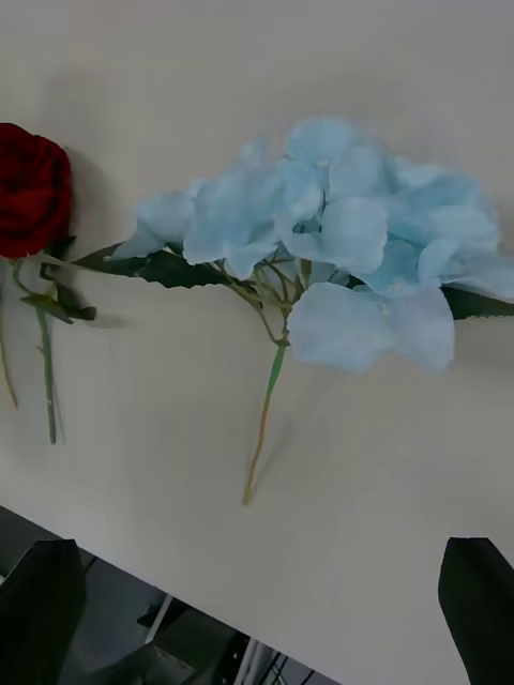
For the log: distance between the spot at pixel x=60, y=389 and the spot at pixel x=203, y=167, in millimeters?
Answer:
275 millimeters
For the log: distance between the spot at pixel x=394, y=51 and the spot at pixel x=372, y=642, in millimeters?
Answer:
397 millimeters
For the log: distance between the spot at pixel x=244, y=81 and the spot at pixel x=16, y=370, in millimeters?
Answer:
375 millimeters
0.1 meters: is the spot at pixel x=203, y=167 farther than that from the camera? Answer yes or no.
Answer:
yes
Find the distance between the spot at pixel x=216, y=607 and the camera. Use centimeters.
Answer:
41.8 centimeters
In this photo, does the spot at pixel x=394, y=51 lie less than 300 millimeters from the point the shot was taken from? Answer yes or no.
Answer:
yes
